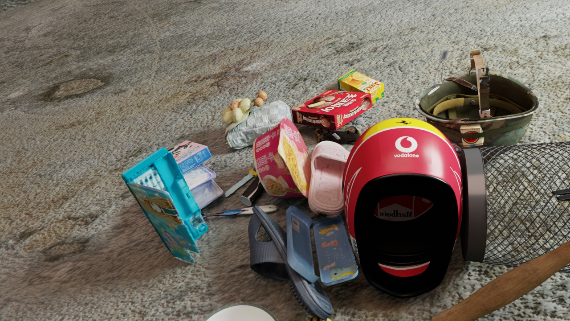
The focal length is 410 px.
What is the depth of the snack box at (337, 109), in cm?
102.0
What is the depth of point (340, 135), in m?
0.964
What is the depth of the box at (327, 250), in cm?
73.0
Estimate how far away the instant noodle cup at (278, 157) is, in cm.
86.7
